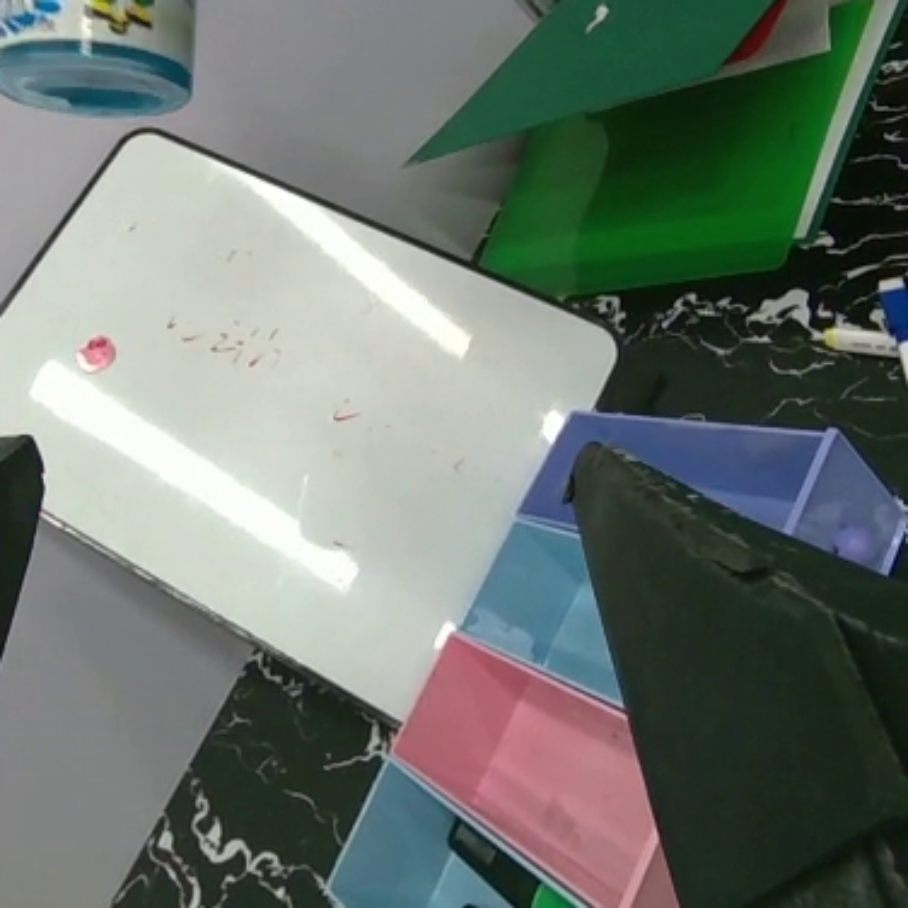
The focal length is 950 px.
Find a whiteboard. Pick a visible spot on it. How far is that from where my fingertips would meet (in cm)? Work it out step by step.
Where the fingertips would meet: at (305, 459), depth ≈ 14.9 cm
Whiteboard: at (290, 411), depth ≈ 64.2 cm
Forward = object depth - fingertip depth = 64.2 - 14.9 = 49.3 cm
Right of the fingertips ≈ -1.6 cm
Down from the fingertips ≈ 3.1 cm
Straight-line distance = √(forward² + right² + down²) = √(49.3² + (-1.6)² + 3.1²) = 49.4 cm
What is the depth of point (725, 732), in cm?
9.6
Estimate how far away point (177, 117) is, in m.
0.77
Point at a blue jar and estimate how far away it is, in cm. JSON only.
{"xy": [90, 37], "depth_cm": 27.2}
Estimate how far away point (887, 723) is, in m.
0.07
